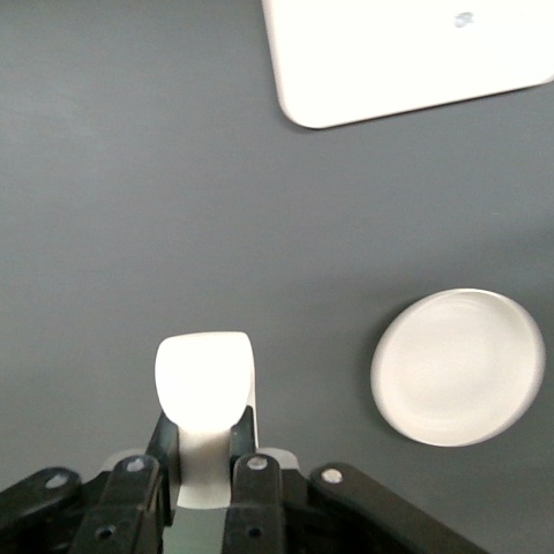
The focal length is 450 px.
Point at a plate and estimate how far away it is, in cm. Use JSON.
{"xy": [457, 364], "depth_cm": 54.8}
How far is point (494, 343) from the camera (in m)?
0.54
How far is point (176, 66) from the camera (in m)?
0.47
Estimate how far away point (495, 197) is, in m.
0.51
